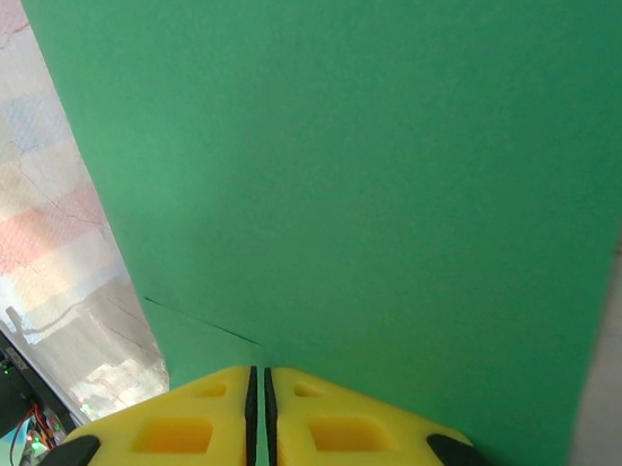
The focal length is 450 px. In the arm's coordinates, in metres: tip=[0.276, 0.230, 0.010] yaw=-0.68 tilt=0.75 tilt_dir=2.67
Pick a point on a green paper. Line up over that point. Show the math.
Green paper: pixel (349, 151)
Where the gripper would land: (262, 388)
Error right in the image ≈ 0.013 m
Error up in the image ≈ 0.058 m
Image right, in the arm's axes = (cos(yaw), sin(yaw)) = (cos(-0.68), sin(-0.68)) = (0.778, -0.629)
Image up, in the arm's axes = (-sin(yaw), cos(yaw)) = (0.629, 0.778)
Move = error right · image right + error up · image up = 0.013 · (0.778, -0.629) + 0.058 · (0.629, 0.778) = (0.047, 0.037) m
New position = tip + move = (0.276, 0.230) + (0.047, 0.037) = (0.323, 0.267) m
Distance to move = √(0.047² + 0.037²) = 0.060 m
Lined up to begin with (within 0.02 m)? 0.060 ≥ 0.02, so no
